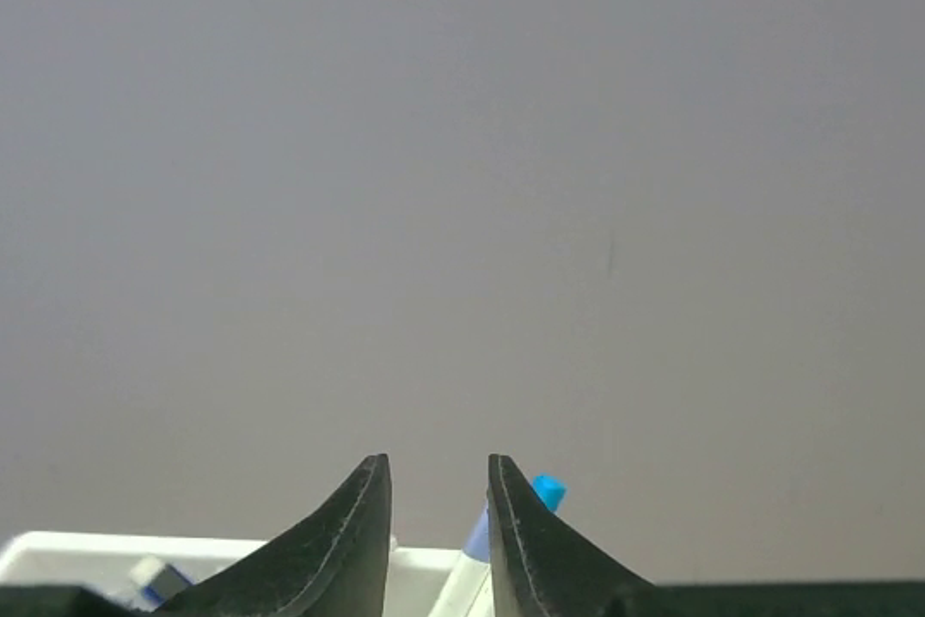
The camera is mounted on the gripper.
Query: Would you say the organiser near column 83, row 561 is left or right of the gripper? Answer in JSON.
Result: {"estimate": "left"}
